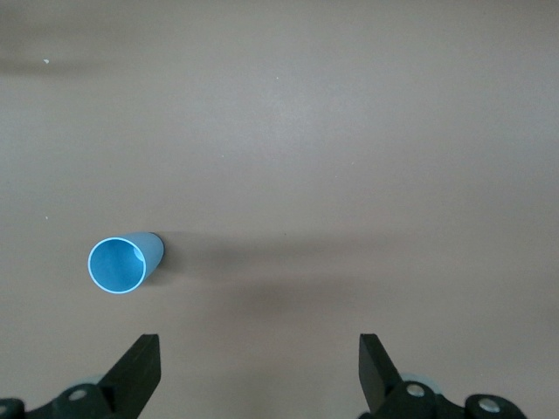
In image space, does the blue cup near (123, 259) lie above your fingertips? Yes.
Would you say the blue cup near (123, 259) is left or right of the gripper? Left, no doubt.
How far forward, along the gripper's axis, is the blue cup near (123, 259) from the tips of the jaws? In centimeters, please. 35.7 cm in the pointing direction.
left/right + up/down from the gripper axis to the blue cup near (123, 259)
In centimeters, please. Move 23.7 cm left and 4.1 cm down.
